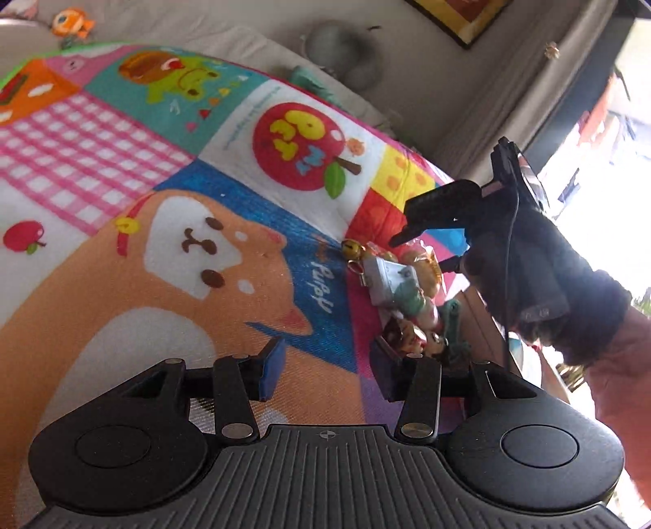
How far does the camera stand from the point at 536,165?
3.089 ft

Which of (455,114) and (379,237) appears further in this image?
(455,114)

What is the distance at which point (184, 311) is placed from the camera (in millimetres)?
151

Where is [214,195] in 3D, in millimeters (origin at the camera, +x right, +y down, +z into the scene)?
(-103, -68, 262)

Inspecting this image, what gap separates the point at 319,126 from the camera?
0.364m

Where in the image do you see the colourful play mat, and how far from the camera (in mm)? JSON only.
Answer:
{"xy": [162, 243], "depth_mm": 176}

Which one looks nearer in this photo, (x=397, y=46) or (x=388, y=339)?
(x=388, y=339)

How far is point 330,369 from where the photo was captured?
19.0 centimetres

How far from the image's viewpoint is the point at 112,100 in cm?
24.8

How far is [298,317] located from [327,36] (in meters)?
1.081

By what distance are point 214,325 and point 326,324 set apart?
0.091m

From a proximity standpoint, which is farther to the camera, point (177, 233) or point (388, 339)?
point (388, 339)

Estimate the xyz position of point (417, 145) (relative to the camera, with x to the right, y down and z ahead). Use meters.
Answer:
(0.334, -0.455, 1.019)

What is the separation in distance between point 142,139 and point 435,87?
1179 mm

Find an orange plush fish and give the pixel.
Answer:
(70, 24)

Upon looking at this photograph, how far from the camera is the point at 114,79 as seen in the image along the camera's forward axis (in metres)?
0.249

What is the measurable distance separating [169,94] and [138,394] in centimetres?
34.8

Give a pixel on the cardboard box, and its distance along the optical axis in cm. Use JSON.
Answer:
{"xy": [483, 325], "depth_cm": 28.1}

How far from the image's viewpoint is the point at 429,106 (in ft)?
3.525

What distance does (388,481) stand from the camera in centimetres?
4.5

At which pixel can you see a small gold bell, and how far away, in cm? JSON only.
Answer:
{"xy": [351, 248], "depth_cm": 33.5}
